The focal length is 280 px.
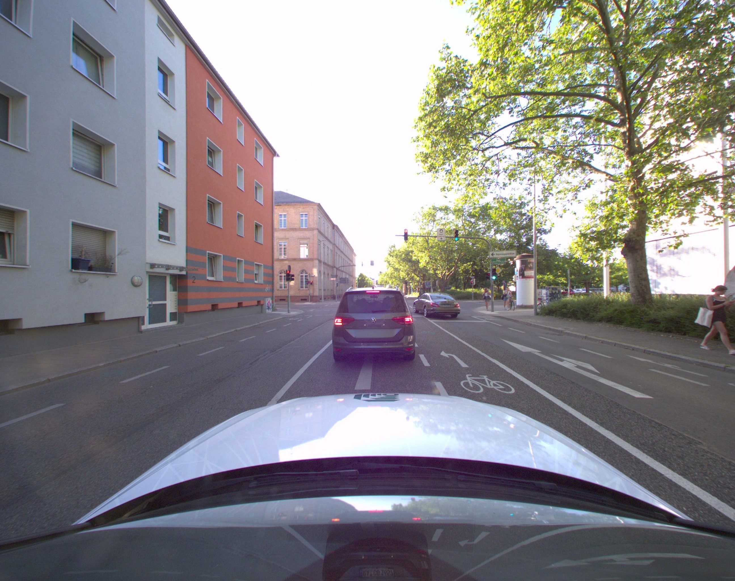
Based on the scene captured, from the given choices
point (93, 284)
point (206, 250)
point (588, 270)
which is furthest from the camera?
point (588, 270)

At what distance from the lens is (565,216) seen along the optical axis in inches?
473

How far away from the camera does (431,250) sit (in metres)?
48.8

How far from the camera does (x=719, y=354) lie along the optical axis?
248 inches

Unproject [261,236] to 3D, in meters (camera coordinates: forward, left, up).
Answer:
(19.51, 7.90, 3.67)

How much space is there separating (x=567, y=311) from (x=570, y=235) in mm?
5036

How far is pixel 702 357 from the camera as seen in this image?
616 centimetres

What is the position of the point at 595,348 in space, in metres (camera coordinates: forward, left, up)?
(7.44, -6.03, -1.59)

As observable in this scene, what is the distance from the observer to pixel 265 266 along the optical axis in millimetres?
19966

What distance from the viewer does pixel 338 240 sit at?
56421 mm

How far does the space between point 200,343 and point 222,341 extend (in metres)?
0.60

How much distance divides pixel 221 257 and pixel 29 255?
795 centimetres

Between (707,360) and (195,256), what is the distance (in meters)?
16.8

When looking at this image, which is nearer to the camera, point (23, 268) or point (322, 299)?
point (23, 268)

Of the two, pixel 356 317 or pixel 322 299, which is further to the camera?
pixel 322 299

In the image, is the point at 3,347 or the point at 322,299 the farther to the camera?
the point at 322,299

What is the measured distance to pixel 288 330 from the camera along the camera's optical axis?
444 inches

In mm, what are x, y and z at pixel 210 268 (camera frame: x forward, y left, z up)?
(14464, 8527, 1078)

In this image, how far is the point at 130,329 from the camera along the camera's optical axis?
9.37 metres

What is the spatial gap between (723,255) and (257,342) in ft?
75.6

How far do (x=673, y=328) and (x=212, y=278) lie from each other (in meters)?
18.6

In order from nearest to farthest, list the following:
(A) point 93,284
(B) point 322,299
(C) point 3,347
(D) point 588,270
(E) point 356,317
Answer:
1. (E) point 356,317
2. (C) point 3,347
3. (A) point 93,284
4. (B) point 322,299
5. (D) point 588,270

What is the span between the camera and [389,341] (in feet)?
17.6
